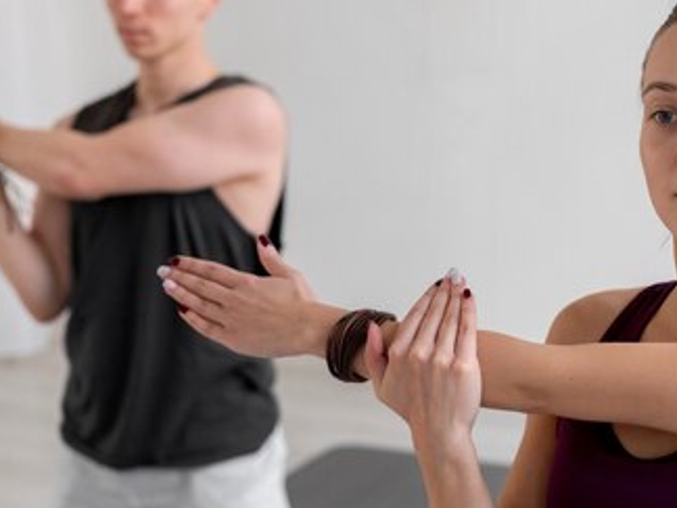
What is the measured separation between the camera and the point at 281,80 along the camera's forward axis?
547 cm

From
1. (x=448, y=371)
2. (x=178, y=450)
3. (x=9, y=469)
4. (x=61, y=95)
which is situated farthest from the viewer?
(x=61, y=95)

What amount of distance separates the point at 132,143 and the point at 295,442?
1.98 metres

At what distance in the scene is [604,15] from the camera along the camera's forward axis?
15.9 ft

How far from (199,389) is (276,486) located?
262 mm

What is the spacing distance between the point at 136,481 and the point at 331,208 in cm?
241

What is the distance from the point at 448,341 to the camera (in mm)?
1383

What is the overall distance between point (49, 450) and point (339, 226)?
1.24 meters

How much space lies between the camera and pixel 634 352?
1.43 meters

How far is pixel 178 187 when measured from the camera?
9.81 ft

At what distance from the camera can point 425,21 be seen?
5.16 m

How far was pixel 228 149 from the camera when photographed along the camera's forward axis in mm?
3003

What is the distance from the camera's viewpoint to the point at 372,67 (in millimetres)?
5284

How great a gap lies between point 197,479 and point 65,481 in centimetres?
30

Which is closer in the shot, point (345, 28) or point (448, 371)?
point (448, 371)

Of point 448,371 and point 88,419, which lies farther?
point 88,419

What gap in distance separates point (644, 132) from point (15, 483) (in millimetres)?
3337

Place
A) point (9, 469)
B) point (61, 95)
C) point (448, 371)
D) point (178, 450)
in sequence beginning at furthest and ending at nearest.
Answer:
1. point (61, 95)
2. point (9, 469)
3. point (178, 450)
4. point (448, 371)

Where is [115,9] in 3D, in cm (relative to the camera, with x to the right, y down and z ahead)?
(-40, -44, 301)

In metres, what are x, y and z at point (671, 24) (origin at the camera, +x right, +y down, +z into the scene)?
(0.29, -0.20, 1.43)

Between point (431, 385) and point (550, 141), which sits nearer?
point (431, 385)

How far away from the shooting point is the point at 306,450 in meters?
4.70

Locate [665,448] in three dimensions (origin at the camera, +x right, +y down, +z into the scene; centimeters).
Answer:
(29, 17, 146)
